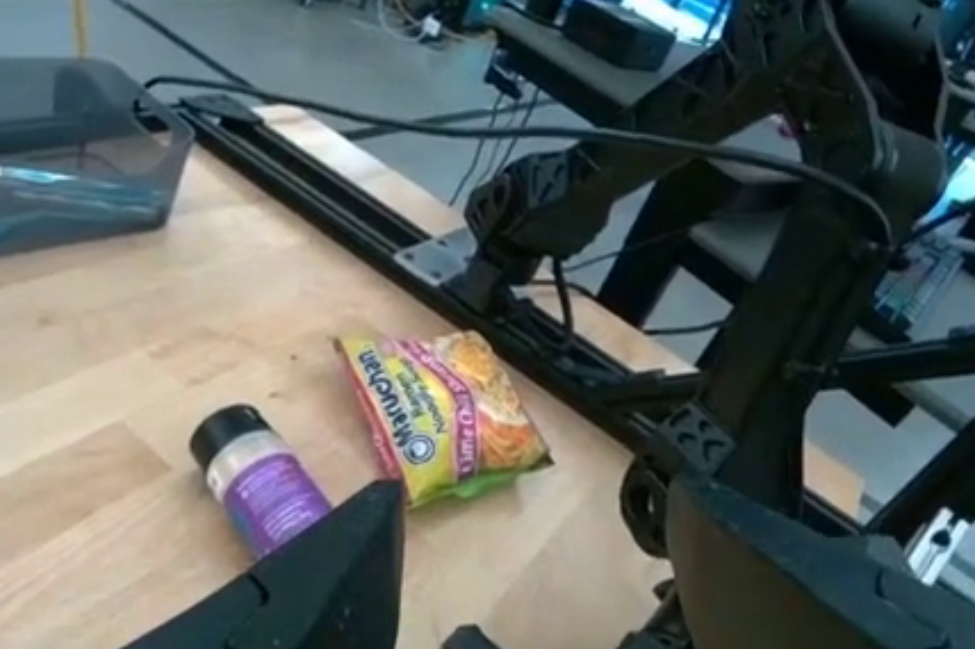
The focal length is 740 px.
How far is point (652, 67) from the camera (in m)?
1.008
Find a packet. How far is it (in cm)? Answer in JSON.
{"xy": [459, 440], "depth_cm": 47.4}
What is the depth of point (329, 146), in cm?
82.6
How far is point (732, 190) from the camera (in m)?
0.833
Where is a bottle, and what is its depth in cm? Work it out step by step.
Location: (260, 486)
Edge pixels: (219, 497), (290, 450)
Apparent size = √((290 − 219)² + (497 − 450)²) = 85 px
Real size ≈ 4.3 cm
Depth = focal length × real size ÷ apparent size = 740 × 4.3 ÷ 85 = 37.4 cm
